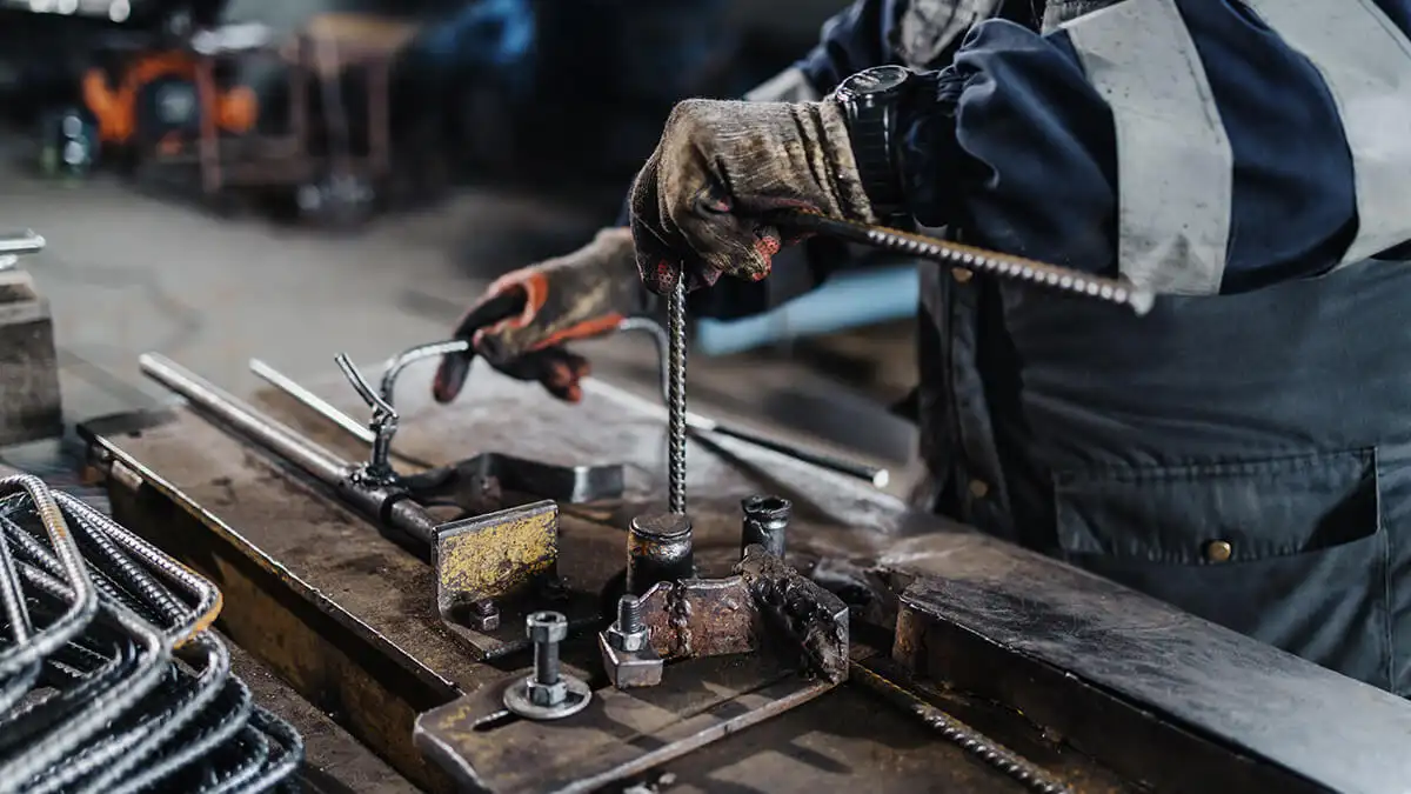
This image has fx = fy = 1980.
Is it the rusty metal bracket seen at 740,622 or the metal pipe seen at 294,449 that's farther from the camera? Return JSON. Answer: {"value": "metal pipe"}
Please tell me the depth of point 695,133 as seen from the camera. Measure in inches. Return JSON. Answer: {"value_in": 40}
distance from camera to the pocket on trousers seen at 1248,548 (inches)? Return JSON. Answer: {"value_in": 47}
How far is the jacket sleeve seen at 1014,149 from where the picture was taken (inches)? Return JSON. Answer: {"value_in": 38}
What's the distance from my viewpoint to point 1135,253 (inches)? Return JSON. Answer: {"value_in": 39}
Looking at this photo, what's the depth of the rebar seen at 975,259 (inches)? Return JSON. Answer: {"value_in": 36}
